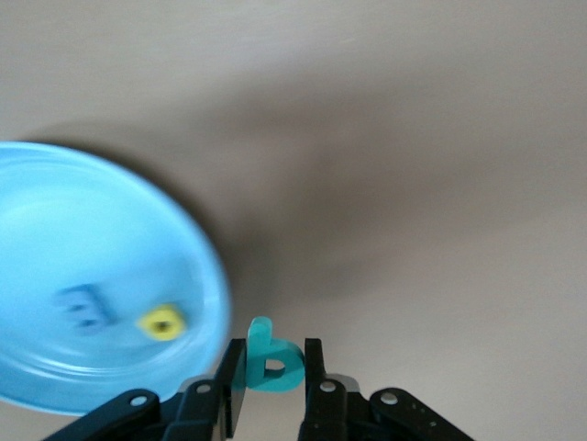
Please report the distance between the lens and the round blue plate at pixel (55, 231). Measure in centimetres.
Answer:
It's roughly 21.8 cm from the lens.
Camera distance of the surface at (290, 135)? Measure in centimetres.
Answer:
Estimated at 20.5 cm.
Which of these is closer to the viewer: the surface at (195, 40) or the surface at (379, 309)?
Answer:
The surface at (195, 40) is closest.
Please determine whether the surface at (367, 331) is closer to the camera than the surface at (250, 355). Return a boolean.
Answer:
False
